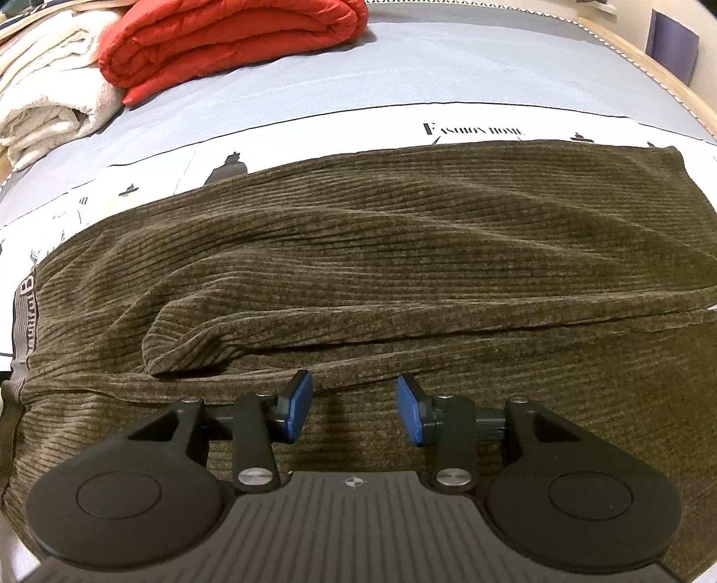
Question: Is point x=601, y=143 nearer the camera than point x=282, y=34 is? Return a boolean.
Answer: true

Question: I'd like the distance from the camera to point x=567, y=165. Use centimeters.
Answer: about 29.6 cm

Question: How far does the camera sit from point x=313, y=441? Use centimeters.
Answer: about 17.6 cm

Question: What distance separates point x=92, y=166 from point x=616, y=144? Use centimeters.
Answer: about 89.0 cm

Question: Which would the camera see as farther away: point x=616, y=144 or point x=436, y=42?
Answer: point x=436, y=42

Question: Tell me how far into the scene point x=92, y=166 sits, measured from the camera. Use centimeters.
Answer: about 45.4 cm

